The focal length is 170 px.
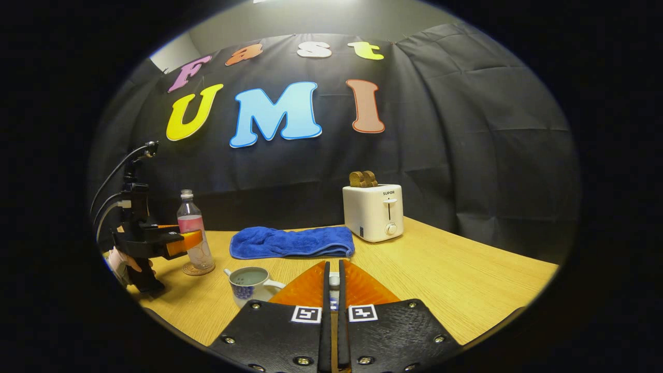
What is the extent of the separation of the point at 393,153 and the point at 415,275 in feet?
1.986

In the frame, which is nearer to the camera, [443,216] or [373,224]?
[373,224]

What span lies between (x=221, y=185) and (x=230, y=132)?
0.806 feet

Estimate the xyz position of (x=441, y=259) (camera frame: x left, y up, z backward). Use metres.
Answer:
(-0.218, -0.157, -0.252)

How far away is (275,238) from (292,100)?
23.78 inches

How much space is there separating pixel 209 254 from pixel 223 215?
0.350m

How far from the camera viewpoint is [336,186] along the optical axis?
0.640 m

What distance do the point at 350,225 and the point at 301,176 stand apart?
0.895 feet

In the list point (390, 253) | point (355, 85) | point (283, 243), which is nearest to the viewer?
point (390, 253)

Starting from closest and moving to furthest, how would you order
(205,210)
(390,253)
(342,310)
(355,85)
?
(342,310) < (390,253) < (205,210) < (355,85)

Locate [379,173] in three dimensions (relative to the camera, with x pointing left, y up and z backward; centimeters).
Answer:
(-20.1, 8.2, -67.8)

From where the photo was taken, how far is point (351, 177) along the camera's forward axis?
0.548m

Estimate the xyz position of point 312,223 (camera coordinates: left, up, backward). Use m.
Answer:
(0.080, -0.143, -0.631)

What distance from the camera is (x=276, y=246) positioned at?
39.1 cm

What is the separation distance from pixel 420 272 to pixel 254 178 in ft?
1.990

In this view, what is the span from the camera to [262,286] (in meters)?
0.157

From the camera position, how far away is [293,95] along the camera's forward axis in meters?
0.587

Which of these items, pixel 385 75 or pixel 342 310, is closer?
pixel 342 310

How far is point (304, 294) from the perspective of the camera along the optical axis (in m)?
0.085

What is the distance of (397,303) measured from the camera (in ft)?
0.210

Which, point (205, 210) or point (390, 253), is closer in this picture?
point (390, 253)

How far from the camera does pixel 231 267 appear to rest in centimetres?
28.7

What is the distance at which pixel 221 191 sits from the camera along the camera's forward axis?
550mm
